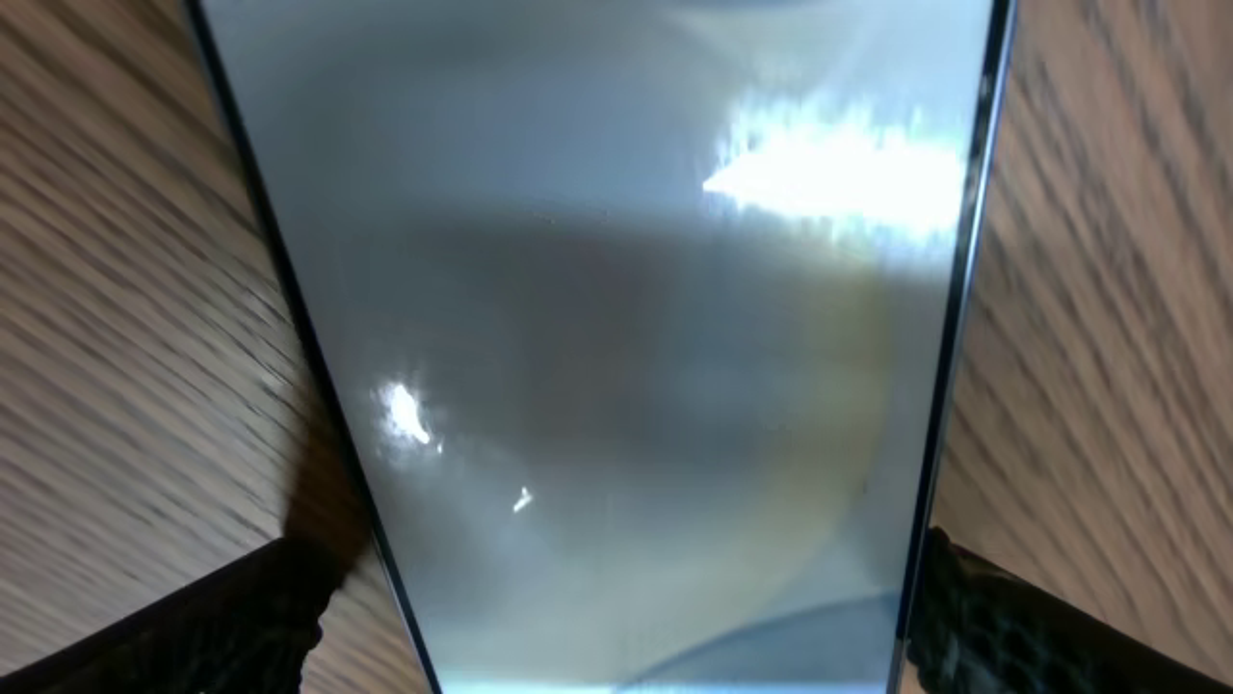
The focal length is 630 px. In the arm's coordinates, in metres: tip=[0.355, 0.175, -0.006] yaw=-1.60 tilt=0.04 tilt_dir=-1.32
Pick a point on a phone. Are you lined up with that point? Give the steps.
Phone: at (619, 203)
Going straight down, the gripper lands at: (611, 563)
Offset right in the image ≈ 0.000 m
Offset up in the image ≈ 0.055 m
Image right, in the arm's axes = (cos(yaw), sin(yaw)) = (cos(-1.60), sin(-1.60)) = (-0.029, -1.000)
Image up, in the arm's axes = (-sin(yaw), cos(yaw)) = (1.000, -0.029)
Move = offset right × image right + offset up × image up = 0.000 × (-0.029, -1.000) + 0.055 × (1.000, -0.029) = (0.055, -0.002) m
Goal = tip + move = (0.355, 0.175) + (0.055, -0.002) = (0.410, 0.173) m
Distance to move = √(0.055² + (-0.002)²) = 0.055 m
Lined up (within 0.02 m)? 0.055 ≥ 0.02, so no
